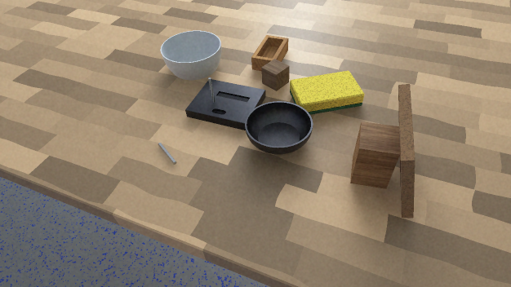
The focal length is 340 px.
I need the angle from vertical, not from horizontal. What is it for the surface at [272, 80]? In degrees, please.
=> 0°
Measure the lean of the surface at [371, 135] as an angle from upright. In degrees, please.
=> 90°
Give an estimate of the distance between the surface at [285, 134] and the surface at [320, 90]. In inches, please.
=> 4 inches
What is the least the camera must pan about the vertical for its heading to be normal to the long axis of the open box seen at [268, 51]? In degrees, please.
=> 69°
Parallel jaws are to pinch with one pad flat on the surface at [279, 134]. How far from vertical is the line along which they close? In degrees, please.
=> 0°
